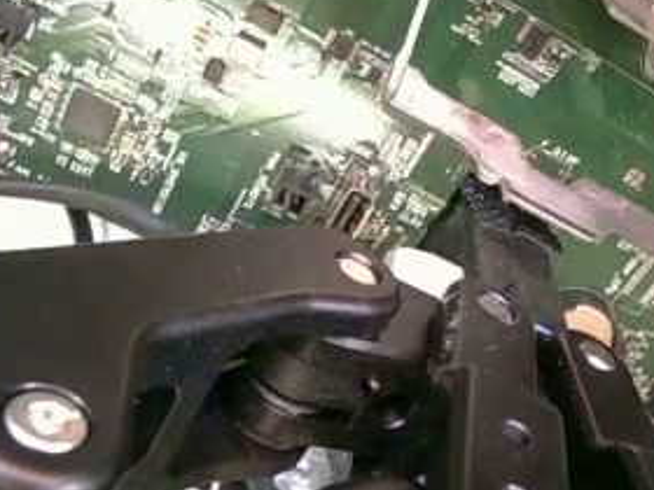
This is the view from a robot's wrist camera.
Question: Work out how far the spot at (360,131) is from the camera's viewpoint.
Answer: ~20.6 centimeters

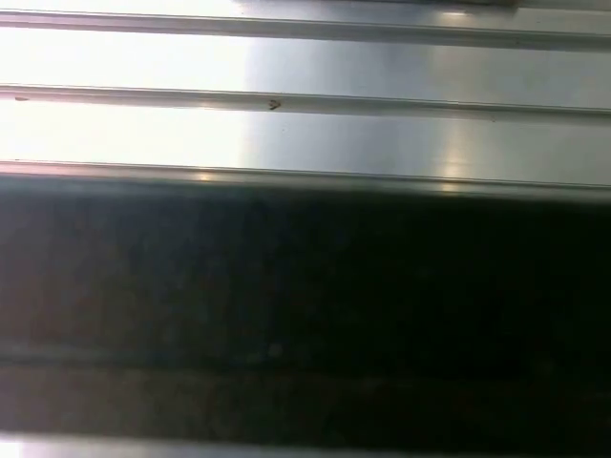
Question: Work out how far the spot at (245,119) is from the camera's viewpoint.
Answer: ~19.5 centimeters

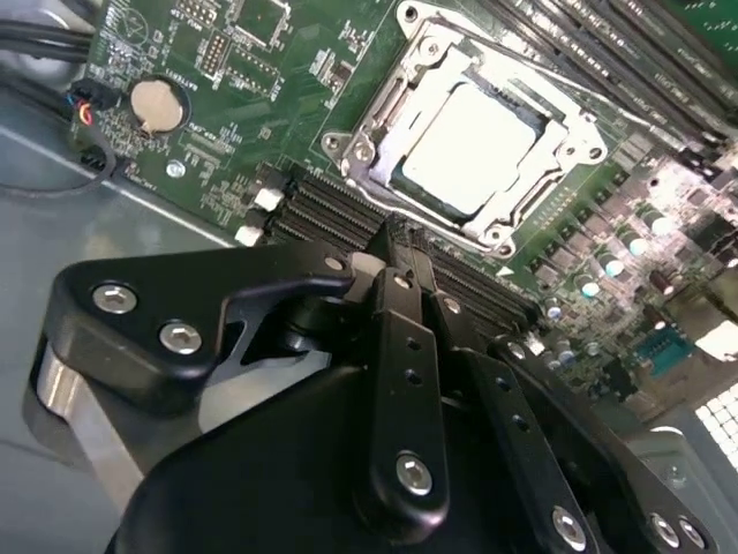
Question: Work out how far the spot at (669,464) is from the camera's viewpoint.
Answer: ~20.3 centimeters

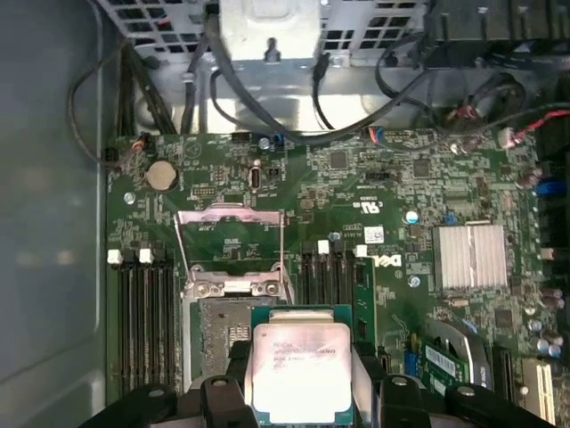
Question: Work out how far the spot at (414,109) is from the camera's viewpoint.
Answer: ~26.3 centimeters

